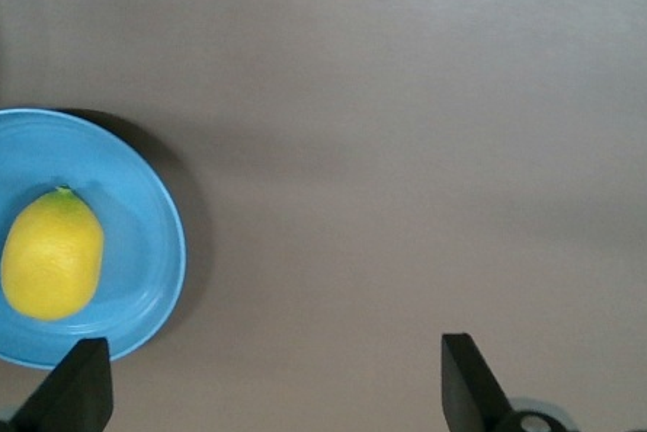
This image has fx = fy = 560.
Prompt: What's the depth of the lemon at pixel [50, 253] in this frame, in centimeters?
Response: about 34.9 centimeters

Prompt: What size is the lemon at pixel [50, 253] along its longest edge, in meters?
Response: about 0.087 meters

